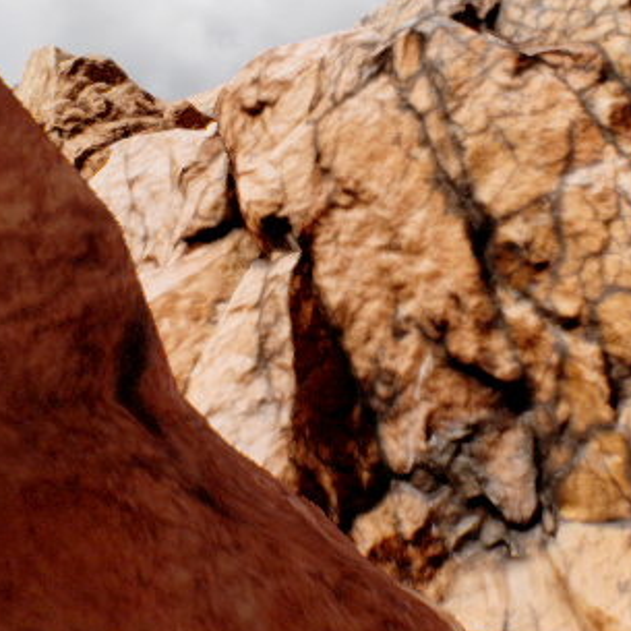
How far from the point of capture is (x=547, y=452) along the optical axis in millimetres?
18256

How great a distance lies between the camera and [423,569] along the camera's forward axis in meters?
18.5

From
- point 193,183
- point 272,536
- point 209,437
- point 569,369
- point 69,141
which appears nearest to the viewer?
point 272,536

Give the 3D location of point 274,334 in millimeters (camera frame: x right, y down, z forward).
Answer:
(-1199, 384, 19724)

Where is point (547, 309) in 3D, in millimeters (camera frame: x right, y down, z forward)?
(6031, -285, 17435)

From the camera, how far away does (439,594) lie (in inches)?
717

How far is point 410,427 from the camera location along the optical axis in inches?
784

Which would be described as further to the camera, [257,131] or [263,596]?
[257,131]

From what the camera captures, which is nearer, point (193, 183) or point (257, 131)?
point (257, 131)

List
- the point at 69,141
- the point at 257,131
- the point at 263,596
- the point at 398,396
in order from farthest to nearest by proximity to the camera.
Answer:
the point at 69,141 > the point at 257,131 > the point at 398,396 > the point at 263,596

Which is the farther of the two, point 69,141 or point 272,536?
point 69,141

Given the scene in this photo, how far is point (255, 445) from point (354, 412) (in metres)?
3.25

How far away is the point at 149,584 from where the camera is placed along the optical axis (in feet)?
8.02

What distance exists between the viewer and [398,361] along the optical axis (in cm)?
1989

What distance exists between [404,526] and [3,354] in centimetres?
1784

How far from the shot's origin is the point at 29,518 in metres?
2.20

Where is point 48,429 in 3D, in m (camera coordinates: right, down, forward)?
(-0.96, 0.38, 2.51)

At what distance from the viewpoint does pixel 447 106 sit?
18618 mm

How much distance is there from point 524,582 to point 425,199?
33.0ft

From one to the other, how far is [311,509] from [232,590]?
3860 millimetres

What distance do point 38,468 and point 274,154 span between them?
67.4 feet

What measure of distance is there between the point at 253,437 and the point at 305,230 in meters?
6.45

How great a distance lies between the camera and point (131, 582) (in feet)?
7.77
